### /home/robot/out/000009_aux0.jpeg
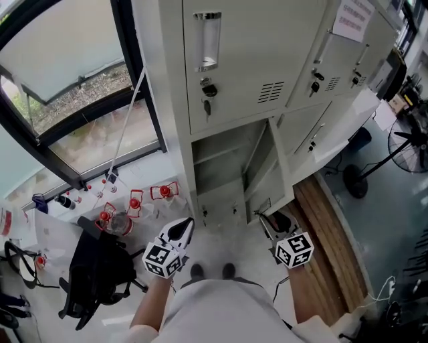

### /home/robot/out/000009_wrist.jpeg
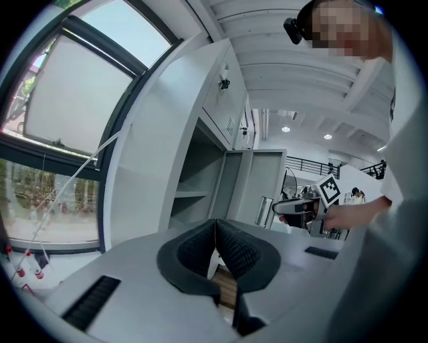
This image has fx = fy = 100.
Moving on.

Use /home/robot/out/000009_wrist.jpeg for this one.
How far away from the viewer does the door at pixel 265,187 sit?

351 millimeters

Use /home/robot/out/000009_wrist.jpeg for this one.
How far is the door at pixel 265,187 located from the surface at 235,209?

142 millimeters

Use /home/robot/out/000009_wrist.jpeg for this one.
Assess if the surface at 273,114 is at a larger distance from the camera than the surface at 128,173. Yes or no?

Yes

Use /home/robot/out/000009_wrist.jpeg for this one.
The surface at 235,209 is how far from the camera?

385 millimeters

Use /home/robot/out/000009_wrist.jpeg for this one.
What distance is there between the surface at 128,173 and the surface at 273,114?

5992 millimeters

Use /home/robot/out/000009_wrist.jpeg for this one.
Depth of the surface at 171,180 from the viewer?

210 millimeters

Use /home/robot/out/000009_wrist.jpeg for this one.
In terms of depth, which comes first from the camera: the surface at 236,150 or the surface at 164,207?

The surface at 164,207

